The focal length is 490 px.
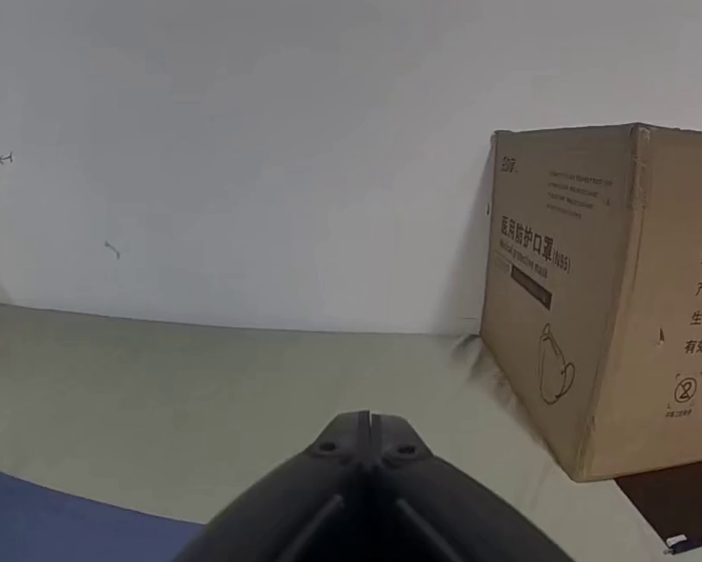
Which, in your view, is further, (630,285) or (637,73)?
(637,73)

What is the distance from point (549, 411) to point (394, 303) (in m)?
0.52

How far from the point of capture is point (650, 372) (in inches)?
22.51

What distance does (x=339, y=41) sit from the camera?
3.344 feet

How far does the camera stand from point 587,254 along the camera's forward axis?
634 mm

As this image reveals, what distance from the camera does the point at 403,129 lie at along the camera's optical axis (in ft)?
3.54

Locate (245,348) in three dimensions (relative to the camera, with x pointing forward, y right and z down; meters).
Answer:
(1.043, -0.226, 0.149)

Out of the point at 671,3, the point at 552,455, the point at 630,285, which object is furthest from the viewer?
the point at 671,3

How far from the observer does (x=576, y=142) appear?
0.66 m

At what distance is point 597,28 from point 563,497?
3.469 ft

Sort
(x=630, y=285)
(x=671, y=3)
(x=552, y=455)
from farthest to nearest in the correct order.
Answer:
1. (x=671, y=3)
2. (x=552, y=455)
3. (x=630, y=285)

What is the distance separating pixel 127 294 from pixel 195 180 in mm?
346

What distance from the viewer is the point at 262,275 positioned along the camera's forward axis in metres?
1.16

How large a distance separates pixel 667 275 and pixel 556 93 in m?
0.69

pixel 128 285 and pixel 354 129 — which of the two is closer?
pixel 354 129

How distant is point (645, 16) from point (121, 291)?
5.033ft

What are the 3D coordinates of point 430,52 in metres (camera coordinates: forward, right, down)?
(1.028, 0.182, -0.520)

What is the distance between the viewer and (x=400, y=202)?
3.687 ft

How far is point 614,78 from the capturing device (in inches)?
40.92

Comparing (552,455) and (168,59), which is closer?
(552,455)

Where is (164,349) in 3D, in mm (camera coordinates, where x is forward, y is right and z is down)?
(998, -397, 153)

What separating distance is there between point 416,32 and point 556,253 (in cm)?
61.9

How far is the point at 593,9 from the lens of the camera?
990 millimetres
